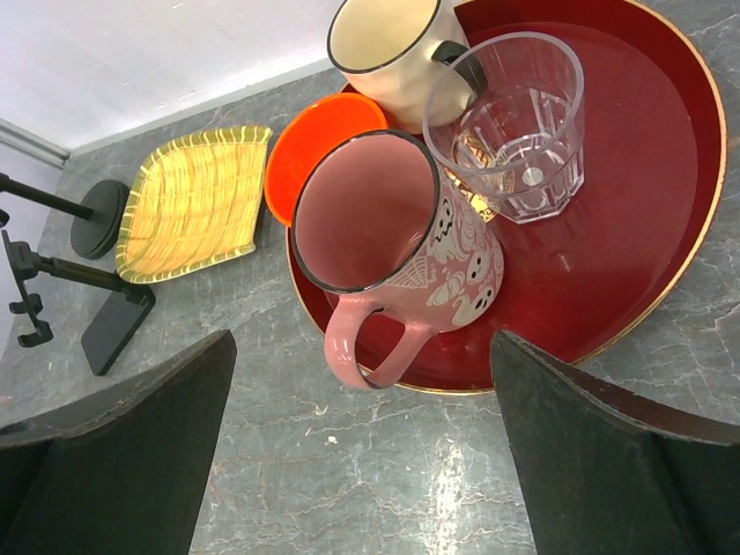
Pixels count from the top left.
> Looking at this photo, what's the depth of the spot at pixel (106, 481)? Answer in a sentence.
In this image, the depth of the spot at pixel (106, 481) is roughly 0.078 m.
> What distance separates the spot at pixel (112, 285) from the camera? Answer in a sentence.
The distance between the lens and the spot at pixel (112, 285) is 0.486 m.
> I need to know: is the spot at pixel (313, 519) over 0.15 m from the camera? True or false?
True.
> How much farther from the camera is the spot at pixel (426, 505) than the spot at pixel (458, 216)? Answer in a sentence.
The depth offset of the spot at pixel (426, 505) relative to the spot at pixel (458, 216) is 0.064 m.
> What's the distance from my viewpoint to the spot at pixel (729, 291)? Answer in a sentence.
The camera sees the spot at pixel (729, 291) at a depth of 0.237 m.
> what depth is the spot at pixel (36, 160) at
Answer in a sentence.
The camera sees the spot at pixel (36, 160) at a depth of 0.761 m.
